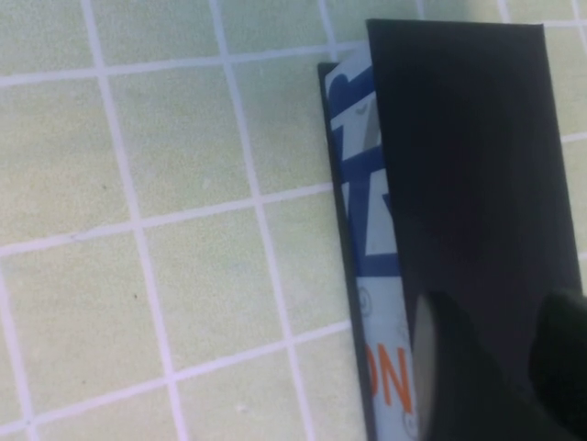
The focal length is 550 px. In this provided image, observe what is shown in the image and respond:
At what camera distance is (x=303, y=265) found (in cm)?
19.0

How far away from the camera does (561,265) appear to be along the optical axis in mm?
180

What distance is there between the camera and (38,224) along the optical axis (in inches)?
6.44

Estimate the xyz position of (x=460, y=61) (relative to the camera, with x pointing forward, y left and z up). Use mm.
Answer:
(175, -53, 53)

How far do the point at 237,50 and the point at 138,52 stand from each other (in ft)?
0.107

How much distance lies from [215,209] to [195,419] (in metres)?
0.066

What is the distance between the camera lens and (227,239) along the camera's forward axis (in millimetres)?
182

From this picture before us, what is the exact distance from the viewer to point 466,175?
17.1 centimetres

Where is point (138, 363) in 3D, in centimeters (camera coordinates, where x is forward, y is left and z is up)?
(16.9, 4.6, -4.0)

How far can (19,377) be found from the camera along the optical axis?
0.159 meters

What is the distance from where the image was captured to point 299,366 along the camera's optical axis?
0.611 feet

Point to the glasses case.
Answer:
(458, 184)

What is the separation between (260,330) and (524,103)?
113 millimetres

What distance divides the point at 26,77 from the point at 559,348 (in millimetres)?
158

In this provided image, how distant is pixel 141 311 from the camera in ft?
0.560

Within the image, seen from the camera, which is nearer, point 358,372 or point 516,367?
point 516,367
